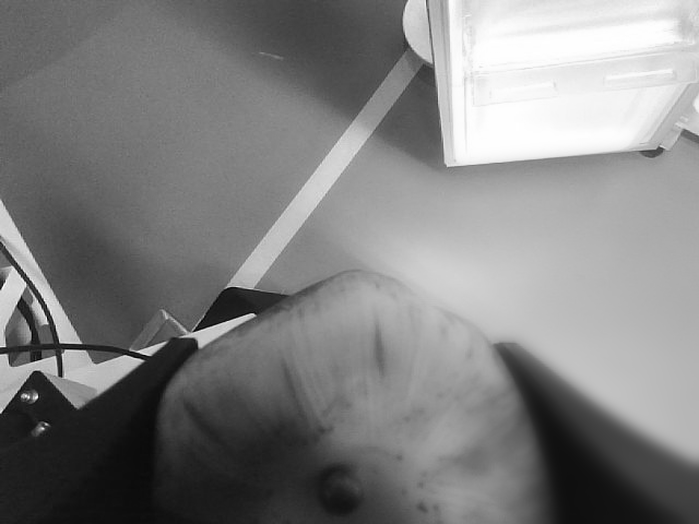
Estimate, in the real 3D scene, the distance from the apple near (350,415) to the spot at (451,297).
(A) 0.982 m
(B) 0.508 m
A
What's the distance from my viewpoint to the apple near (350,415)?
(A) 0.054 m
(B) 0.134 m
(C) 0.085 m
C
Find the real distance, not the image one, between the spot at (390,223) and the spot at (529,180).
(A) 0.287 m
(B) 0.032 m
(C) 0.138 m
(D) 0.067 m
A
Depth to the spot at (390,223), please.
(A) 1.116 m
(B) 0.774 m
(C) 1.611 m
A
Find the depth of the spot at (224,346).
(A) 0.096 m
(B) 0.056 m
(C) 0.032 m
A
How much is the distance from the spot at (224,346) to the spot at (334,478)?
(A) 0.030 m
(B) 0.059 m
A
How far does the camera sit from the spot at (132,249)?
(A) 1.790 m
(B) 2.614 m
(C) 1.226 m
C
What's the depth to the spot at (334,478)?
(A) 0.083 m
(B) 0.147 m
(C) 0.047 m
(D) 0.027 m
A
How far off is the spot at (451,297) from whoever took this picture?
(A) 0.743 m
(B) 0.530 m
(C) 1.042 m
C
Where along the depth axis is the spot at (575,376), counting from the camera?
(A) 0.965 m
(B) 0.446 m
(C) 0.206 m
A
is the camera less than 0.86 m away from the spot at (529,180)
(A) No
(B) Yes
A
